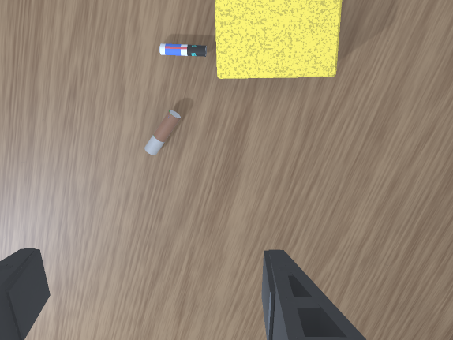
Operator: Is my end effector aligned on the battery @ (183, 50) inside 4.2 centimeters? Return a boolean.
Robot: True
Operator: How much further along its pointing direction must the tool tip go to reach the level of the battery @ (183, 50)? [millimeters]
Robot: Around 279 millimeters
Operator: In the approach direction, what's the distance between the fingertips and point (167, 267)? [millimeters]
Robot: Around 283 millimeters
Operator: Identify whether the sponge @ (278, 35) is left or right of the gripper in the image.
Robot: Right
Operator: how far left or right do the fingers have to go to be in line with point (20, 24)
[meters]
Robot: Left by 0.181 meters
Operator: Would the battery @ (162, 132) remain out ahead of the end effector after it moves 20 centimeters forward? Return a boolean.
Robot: True
